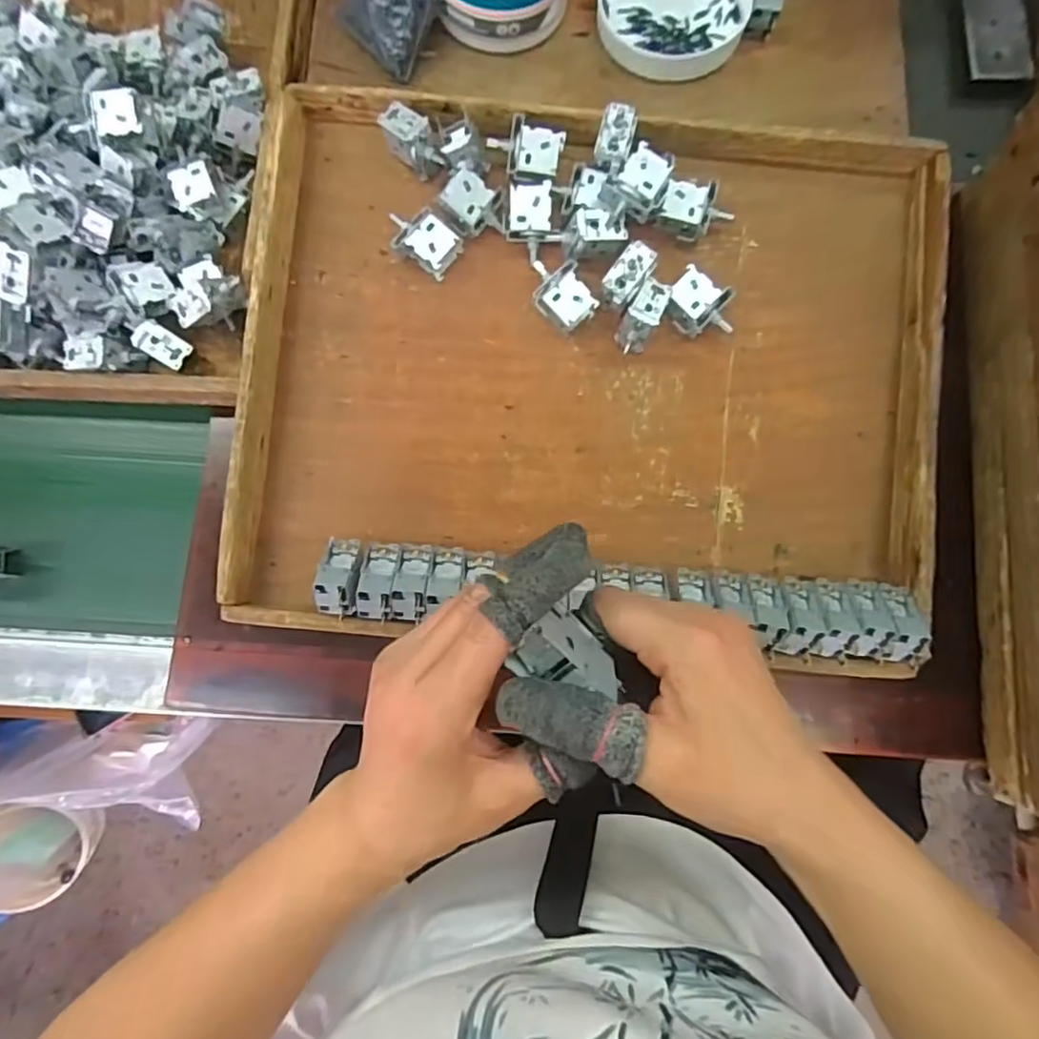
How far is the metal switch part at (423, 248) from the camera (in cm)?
47.0
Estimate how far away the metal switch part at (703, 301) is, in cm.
47.0
